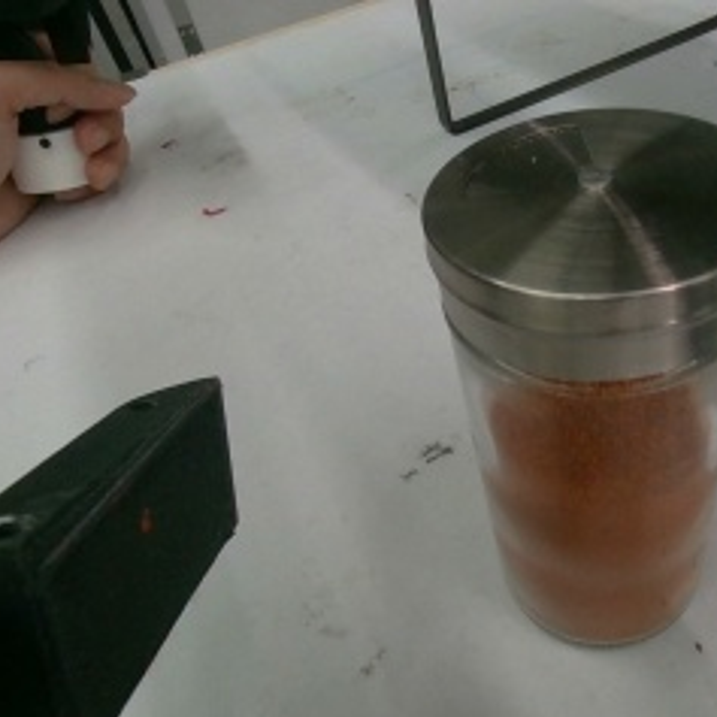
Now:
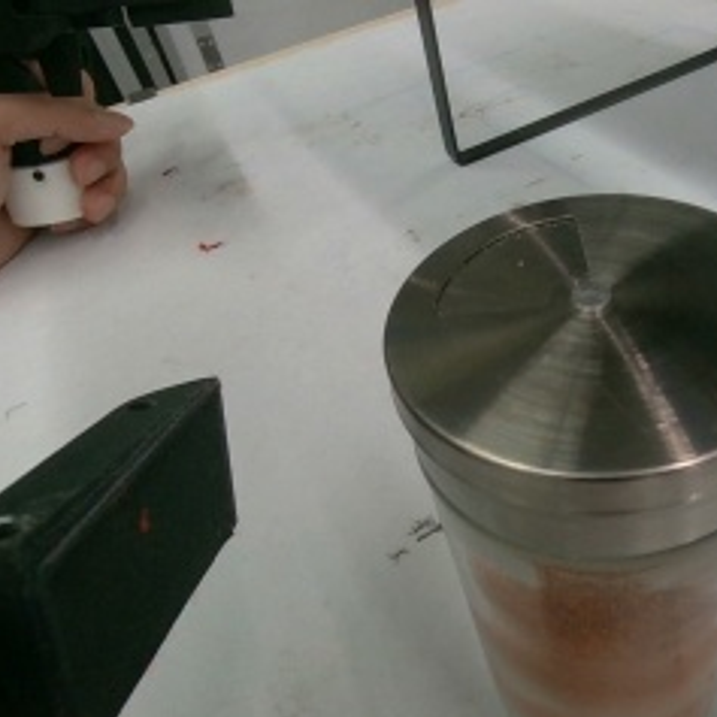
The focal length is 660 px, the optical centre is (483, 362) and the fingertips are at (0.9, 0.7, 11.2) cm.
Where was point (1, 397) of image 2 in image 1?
[19, 351]
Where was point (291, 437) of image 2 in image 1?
[303, 377]
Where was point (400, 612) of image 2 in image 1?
[415, 521]
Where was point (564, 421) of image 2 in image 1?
[575, 261]
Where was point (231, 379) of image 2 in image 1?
[241, 331]
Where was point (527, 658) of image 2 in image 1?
[539, 512]
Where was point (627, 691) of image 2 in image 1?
[625, 539]
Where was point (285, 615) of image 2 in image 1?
[306, 529]
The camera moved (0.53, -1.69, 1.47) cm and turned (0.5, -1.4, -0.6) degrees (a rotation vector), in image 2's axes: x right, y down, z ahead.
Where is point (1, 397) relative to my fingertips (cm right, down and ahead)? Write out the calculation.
Same point in image 1: (19, 351)
Lens distortion: small
Corrected for the turn = (19, 351) rotated by (-0.5, 1.4, 0.6) degrees = (43, 352)
Parallax in y = 352 - 397 = -45 px
Pixels from centre = 352 - 362 = -10 px
Depth = (focal length * move down - pixels from centre * move ahead) / parallax = (660 * (-1.69) - (-10) * 1.47) / (-45) = (-1115.4 - (-14.7)) / (-45) = -1100.7 / (-45) = 24.5 cm
Right of the camera ~ -18.1 cm
Down from the camera ~ 1.4 cm
Offset = (right, down, depth) - fingertips = (-18.1, 1.4, 24.5) - (0.9, 0.7, 11.2) = (-19.0, 0.7, 13.3) cm
Between the fingers? no
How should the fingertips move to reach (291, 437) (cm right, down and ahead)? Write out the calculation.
Same point in image 1: (303, 377)
Lens distortion: small
Corrected for the turn = (303, 377) rotated by (-0.5, 1.4, 0.6) degrees = (320, 381)
Parallax in y = 381 - 437 = -56 px
Pixels from centre = 381 - 362 = 19 px
Depth = (focal length * move down - pixels from centre * move ahead) / parallax = (660 * (-1.69) - 19 * 1.47) / (-56) = (-1115.4 - 27.93) / (-56) = -1143.33 / (-56) = 20.4 cm
Right of the camera = (x - centre x) * depth / focal length = (291 - 483) * 20.4 / 660 = -5.9 cm
Down from the camera = (y - centre y) * depth / focal length = (437 - 362) * 20.4 / 660 = 2.3 cm
Offset = (right, down, depth) - fingertips = (-5.9, 2.3, 20.4) - (0.9, 0.7, 11.2) = (-6.8, 1.6, 9.2) cm
Between the fingers? no
